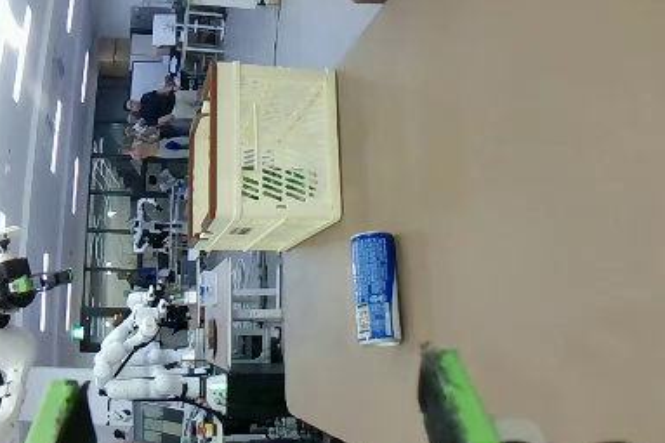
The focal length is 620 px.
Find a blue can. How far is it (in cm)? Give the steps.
Pixel: (372, 247)
Edges: (372, 233), (378, 344)
Size in the image = sqrt((378 - 372)**2 + (344 - 233)**2) = 111 px
Real size ~ 13.3 cm
Depth = focal length * real size / size in the image = 620 * 13.3 / 111 = 74.3 cm
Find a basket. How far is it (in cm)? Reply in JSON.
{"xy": [264, 138], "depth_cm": 95.3}
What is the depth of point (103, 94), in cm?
485.3
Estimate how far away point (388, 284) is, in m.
0.723
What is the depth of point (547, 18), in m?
0.461
